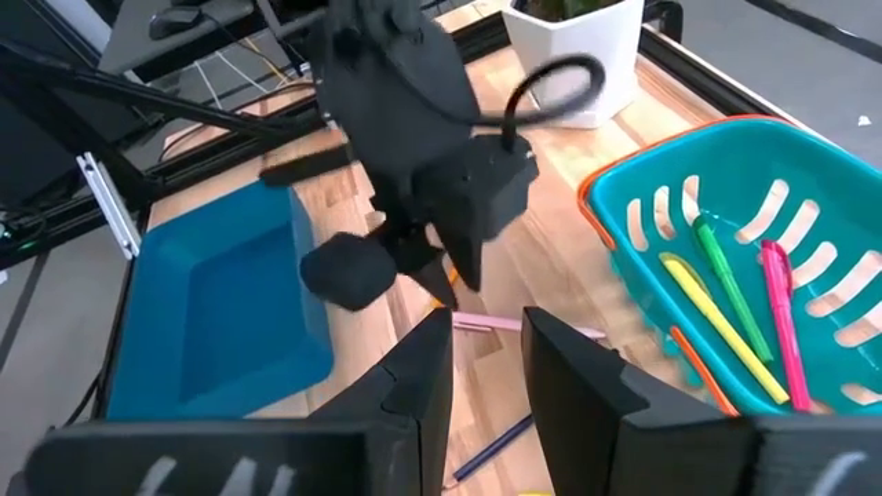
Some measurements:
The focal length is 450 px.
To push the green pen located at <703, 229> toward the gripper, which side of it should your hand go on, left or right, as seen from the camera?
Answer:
right
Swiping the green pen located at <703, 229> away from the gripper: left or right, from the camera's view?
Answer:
right
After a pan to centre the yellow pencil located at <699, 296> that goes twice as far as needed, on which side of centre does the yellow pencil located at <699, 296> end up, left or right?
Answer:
left
